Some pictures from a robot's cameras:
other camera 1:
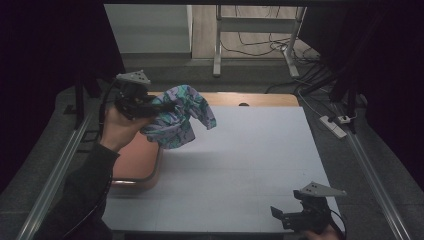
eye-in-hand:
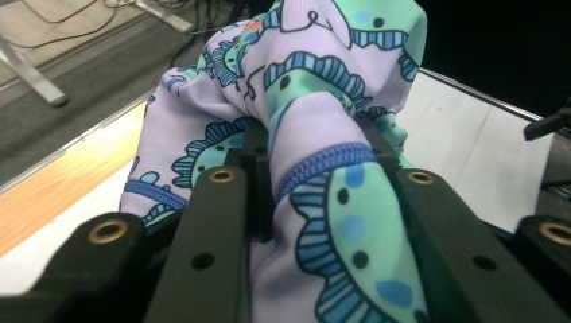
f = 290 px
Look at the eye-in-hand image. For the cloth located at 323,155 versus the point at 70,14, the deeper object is the point at 70,14.
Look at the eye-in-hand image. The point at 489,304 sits 46 mm from the camera.
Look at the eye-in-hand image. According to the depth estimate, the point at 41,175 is 413 mm from the camera.
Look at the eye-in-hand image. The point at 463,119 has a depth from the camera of 510 mm.
